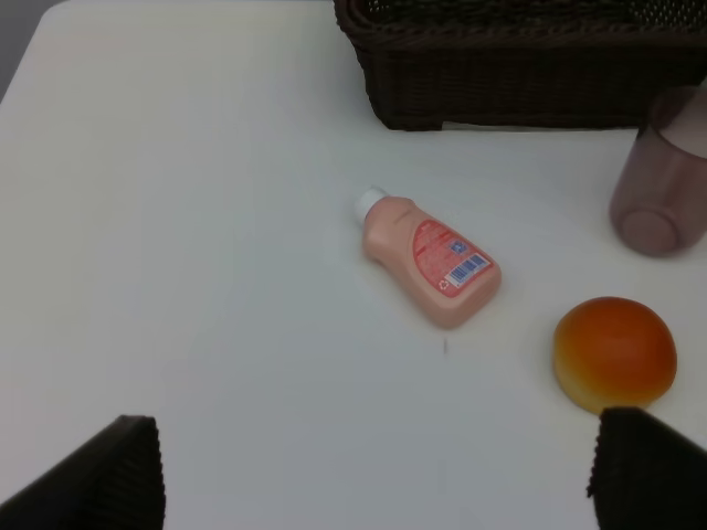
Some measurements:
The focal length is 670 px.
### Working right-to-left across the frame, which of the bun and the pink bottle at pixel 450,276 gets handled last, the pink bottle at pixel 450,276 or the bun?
the pink bottle

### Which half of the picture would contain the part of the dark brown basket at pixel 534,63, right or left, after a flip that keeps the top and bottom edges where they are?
left

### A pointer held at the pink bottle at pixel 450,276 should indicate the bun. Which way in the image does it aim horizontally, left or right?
right

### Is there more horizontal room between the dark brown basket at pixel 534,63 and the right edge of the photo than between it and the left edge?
no

